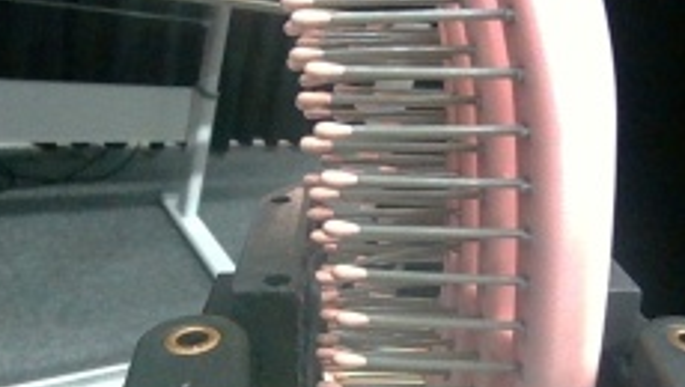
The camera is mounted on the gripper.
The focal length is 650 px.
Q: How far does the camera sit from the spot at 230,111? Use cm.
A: 229.3 centimeters
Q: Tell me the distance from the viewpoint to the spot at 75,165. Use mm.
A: 1978 millimeters
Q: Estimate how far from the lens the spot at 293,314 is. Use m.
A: 0.080 meters
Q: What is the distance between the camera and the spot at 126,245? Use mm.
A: 1688 millimeters
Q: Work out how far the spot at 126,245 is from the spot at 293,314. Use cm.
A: 170.7 centimeters
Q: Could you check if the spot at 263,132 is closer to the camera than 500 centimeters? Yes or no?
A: Yes
